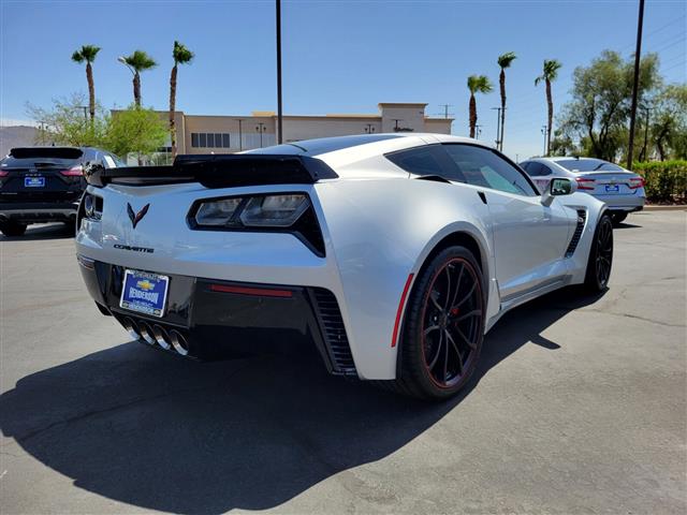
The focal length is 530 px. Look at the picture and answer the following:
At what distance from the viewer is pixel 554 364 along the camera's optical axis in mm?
3193

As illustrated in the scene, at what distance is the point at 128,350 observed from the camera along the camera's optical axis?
11.3 ft

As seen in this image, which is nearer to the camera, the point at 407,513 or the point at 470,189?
the point at 407,513

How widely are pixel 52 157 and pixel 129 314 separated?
7810mm

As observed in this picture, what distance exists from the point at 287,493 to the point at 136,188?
1520 mm

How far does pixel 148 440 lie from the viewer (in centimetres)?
226

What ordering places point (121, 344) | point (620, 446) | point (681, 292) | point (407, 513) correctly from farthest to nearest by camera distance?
point (681, 292)
point (121, 344)
point (620, 446)
point (407, 513)

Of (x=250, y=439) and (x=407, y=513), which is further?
(x=250, y=439)

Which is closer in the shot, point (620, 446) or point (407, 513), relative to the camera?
point (407, 513)

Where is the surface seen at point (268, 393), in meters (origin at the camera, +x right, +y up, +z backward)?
(-0.39, -0.70, -2.75)

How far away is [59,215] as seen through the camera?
28.6 ft

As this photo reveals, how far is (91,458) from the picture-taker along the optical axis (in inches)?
83.5

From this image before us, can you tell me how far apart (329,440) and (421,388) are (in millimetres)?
481

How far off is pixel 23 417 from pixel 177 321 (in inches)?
38.2

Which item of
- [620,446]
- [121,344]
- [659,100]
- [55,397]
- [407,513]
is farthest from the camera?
[659,100]

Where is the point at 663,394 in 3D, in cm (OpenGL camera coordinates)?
(168, -72, -278)

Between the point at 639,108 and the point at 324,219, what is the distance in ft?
150

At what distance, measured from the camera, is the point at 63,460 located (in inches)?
83.1

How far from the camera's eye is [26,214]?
8664 mm

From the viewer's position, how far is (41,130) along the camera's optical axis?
30.8m

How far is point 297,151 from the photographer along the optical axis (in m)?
2.71

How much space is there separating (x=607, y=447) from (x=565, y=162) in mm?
9944

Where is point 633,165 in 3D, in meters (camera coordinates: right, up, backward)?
(10.06, 3.18, -18.36)
